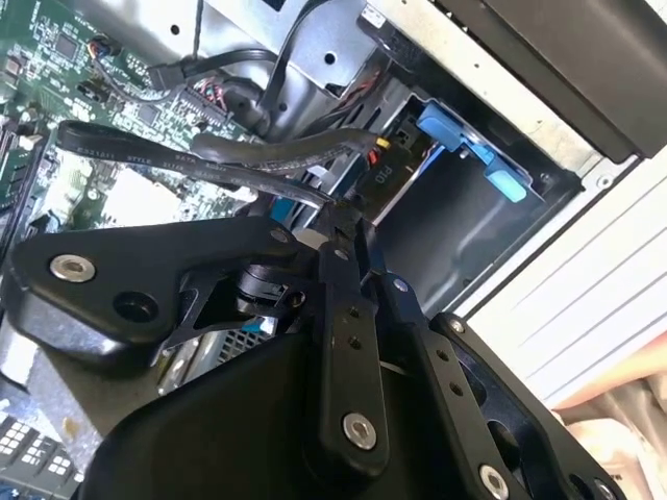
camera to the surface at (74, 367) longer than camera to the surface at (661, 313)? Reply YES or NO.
NO

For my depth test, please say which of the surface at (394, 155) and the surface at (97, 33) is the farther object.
The surface at (97, 33), by depth.

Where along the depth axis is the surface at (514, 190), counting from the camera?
Roughly 14.8 cm.

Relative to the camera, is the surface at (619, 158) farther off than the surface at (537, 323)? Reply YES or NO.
NO

